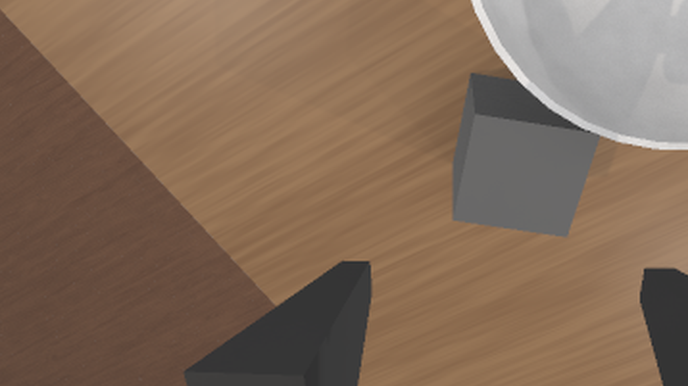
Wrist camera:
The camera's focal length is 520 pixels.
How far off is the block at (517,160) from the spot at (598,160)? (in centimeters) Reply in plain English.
The straight-line distance between the spot at (598,160) and the block at (517,160) is 7.9 centimetres.
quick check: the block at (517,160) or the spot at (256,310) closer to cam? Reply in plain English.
Of the block at (517,160) and the spot at (256,310), the one in front from the camera's view is the block at (517,160).
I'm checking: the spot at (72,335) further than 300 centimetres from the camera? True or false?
false
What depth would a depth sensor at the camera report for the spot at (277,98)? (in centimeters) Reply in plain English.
The z-distance from the camera to the spot at (277,98) is 27.5 centimetres.
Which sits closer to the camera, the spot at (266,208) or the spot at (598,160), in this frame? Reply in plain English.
Of the spot at (266,208) and the spot at (598,160), the shallower in depth is the spot at (598,160).
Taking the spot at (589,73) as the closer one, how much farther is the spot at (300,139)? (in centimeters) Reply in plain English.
The depth offset of the spot at (300,139) relative to the spot at (589,73) is 8.4 centimetres.
